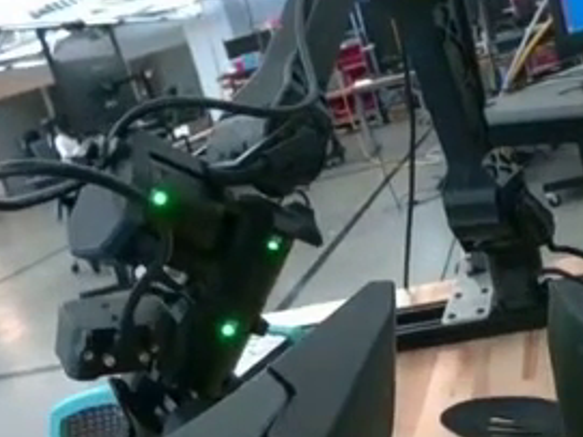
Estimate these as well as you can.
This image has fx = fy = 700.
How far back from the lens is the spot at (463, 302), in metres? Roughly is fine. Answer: 0.73 metres
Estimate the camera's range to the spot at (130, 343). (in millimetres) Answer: 415 millimetres
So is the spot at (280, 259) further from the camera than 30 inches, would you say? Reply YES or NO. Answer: NO
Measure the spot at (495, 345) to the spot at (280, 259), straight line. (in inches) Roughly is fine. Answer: 12 inches
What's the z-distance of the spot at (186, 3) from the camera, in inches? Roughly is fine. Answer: 206 inches
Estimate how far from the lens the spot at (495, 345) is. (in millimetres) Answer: 665 millimetres
